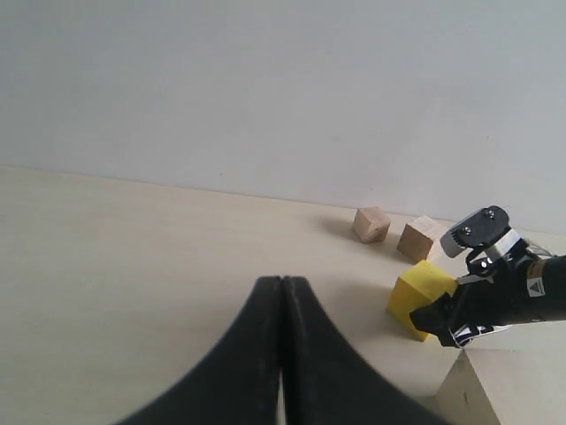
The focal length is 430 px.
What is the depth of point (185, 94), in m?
0.64
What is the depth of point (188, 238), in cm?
61.6
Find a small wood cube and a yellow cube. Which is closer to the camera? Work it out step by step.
Small wood cube: pixel (372, 221), depth ≈ 66.1 cm
Yellow cube: pixel (419, 287), depth ≈ 52.2 cm
Compare the depths: 52.2 < 66.1
Closer: yellow cube
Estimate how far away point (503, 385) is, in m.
0.40
